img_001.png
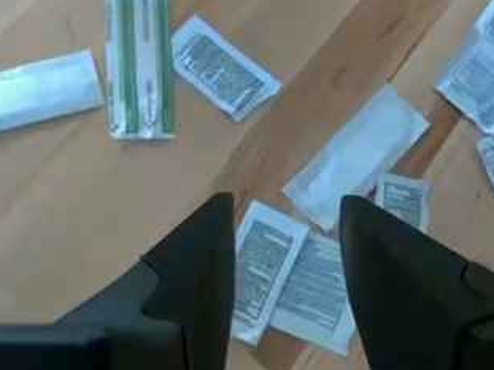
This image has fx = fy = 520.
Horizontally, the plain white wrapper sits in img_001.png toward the right.
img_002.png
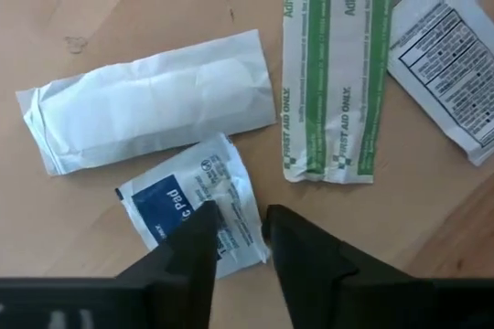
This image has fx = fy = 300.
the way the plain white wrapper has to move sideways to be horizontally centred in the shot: right.
